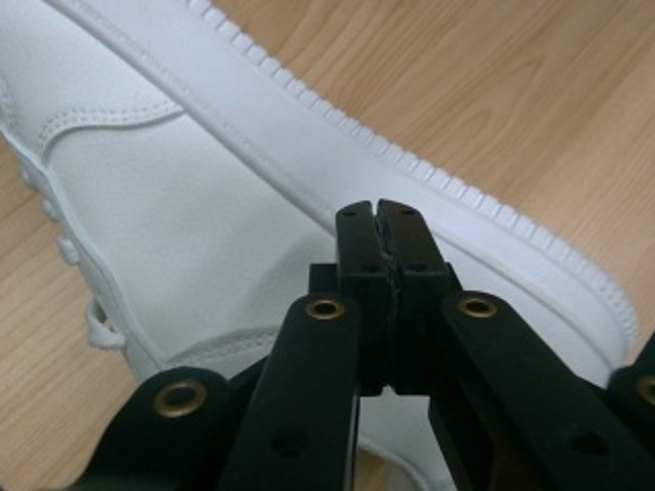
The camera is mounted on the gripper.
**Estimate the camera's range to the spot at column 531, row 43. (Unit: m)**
0.247 meters

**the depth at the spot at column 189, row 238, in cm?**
12.1 centimeters

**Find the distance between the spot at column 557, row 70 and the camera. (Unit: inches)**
9.5 inches

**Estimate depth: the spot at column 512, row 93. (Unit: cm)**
23.7 centimeters

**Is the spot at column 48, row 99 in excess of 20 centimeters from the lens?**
no

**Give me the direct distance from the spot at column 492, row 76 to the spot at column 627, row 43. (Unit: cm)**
8.6 centimeters

